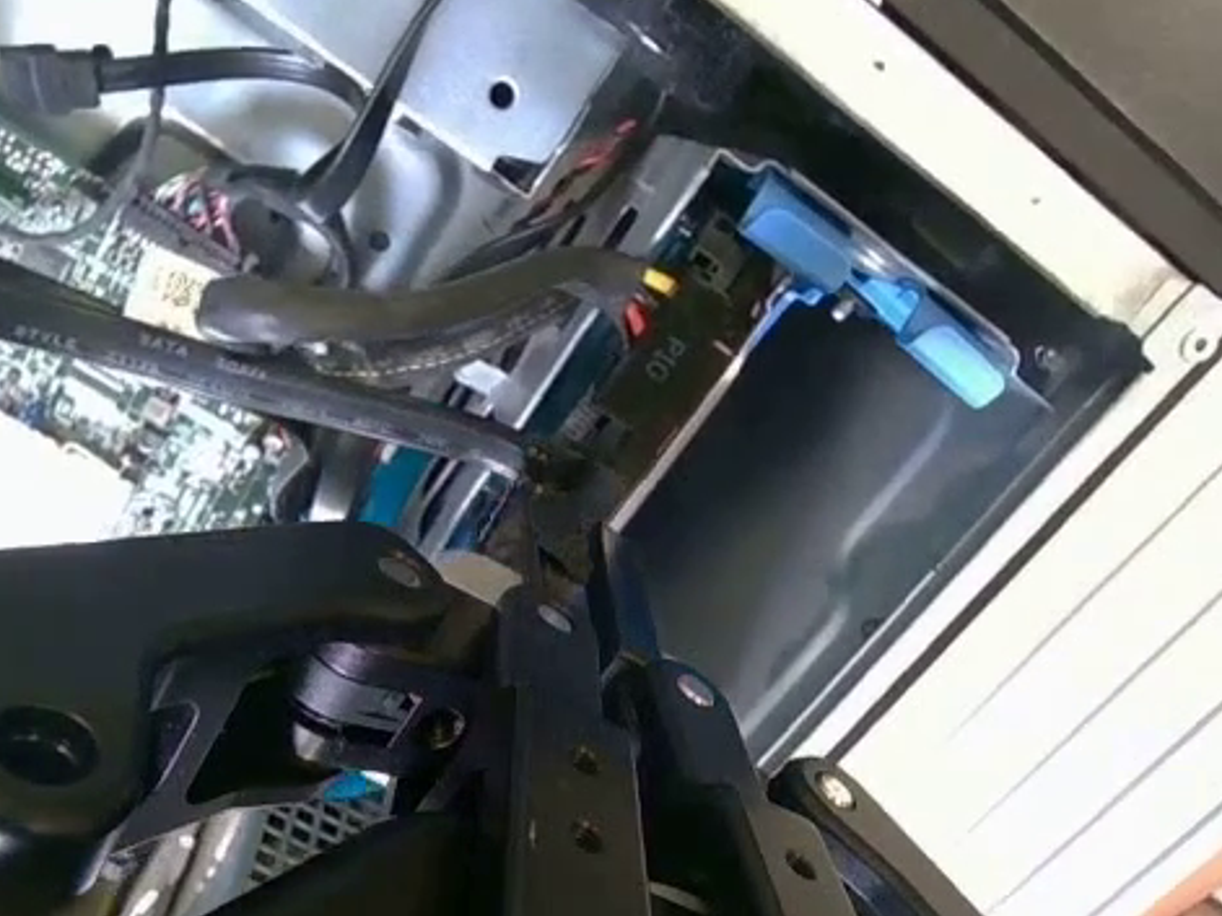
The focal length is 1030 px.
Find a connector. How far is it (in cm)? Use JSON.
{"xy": [55, 84], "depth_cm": 22.7}
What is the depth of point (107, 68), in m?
0.231
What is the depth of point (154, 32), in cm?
23.6
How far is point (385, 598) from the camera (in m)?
0.104
